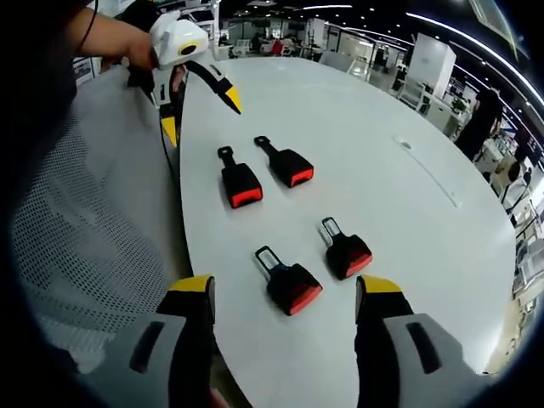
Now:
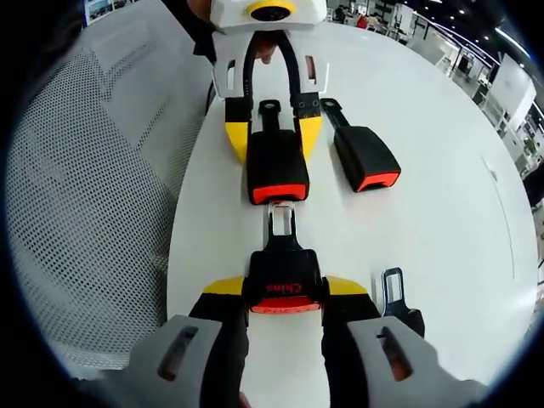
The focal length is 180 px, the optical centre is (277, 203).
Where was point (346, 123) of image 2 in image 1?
[275, 150]
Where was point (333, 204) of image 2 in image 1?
[279, 198]
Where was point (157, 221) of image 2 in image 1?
[171, 239]
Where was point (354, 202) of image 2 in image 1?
[291, 194]
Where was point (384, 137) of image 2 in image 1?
[302, 150]
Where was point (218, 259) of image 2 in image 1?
[223, 245]
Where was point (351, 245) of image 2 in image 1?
[296, 215]
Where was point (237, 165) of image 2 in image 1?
[215, 191]
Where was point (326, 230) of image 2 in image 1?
[279, 212]
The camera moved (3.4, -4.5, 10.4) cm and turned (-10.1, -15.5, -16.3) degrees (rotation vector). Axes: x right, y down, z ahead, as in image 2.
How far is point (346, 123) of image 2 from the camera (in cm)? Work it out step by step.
In image 1: (275, 150)
Lens distortion: too large to triangulate
Estimated depth: about 19.8 cm
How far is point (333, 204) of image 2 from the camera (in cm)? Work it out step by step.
In image 1: (279, 198)
Lens distortion: small
With the camera's turn undone = (279, 198) rotated by (10.1, 15.5, 16.3) degrees = (335, 173)
Parallax in y = 173 - 204 = -31 px
Pixels from centre = 173 - 203 = -30 px
Depth = (focal length * move down - pixels from centre * move ahead) / parallax = (180 * (-4.5) - (-30) * 10.4) / (-31) = (-810 - (-312)) / (-31) = -498 / (-31) = 16.1 cm
